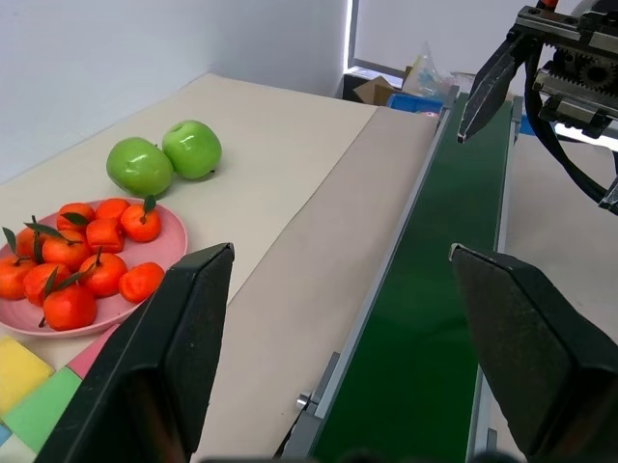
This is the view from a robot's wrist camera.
- camera depth of the spot at (242,299): 365 mm
- estimated 3D distance, the spot at (456,418) to the spot at (291,279): 208 mm
- camera range to the spot at (372,231): 435 mm
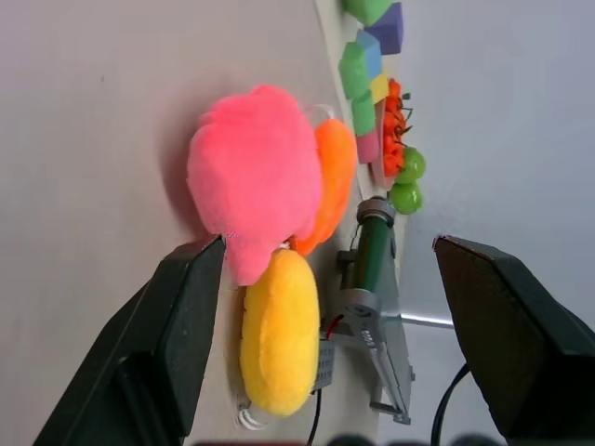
- camera depth of the spot at (254,194): 173 mm
- estimated 3D distance, the spot at (254,336) to the spot at (254,194): 89 mm
- camera range to the spot at (469,259): 85 mm
